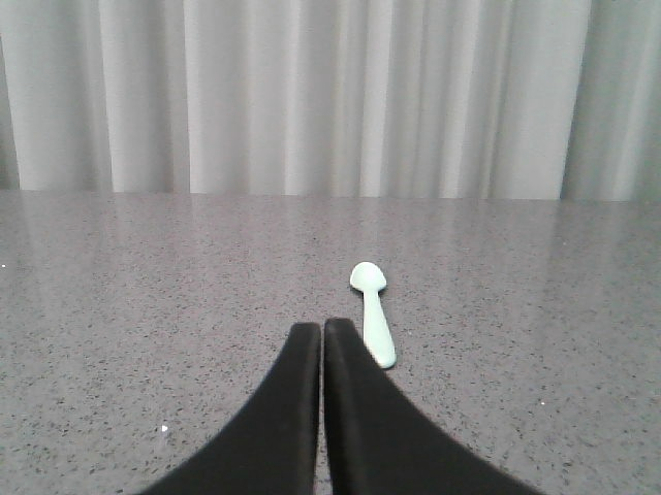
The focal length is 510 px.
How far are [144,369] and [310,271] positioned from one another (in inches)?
7.89

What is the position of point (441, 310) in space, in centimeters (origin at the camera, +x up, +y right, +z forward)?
(-7.1, 10.5, 43.0)

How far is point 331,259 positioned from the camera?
535 millimetres

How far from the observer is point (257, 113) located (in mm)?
811

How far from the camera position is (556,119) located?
76.0 centimetres

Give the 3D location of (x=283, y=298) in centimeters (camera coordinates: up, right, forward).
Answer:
(-6.2, -2.9, 44.5)

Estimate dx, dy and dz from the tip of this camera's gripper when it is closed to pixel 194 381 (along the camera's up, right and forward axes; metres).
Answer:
(-0.069, -0.079, 0.211)

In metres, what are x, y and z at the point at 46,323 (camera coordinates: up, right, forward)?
(-0.074, -0.208, 0.399)

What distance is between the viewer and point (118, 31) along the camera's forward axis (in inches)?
28.47

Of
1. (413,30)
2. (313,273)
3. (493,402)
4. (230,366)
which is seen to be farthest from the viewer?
(413,30)

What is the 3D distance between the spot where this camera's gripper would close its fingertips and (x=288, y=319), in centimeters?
29.6

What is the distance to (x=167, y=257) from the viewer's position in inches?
20.98

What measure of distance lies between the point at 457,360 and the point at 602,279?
230 mm

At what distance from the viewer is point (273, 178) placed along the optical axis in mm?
820

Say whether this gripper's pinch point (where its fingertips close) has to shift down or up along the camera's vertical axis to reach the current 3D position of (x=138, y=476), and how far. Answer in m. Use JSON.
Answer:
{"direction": "down", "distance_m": 0.094}

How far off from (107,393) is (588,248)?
20.36 inches

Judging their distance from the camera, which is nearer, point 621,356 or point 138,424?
point 138,424

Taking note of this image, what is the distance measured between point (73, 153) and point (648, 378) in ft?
2.596

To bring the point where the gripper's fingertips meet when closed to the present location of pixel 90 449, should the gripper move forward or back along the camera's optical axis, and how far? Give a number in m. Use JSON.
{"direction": "forward", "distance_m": 0.154}

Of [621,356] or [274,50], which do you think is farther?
[274,50]

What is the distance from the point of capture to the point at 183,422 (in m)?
0.295

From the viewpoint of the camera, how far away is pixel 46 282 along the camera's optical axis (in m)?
0.471

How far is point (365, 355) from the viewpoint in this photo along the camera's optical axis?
98mm

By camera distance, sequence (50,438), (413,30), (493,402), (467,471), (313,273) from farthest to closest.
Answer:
(413,30) → (313,273) → (493,402) → (50,438) → (467,471)

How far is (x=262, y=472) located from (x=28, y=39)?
2.735 ft

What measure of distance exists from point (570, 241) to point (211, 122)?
1.694 feet

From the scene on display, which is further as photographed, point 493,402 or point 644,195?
point 644,195
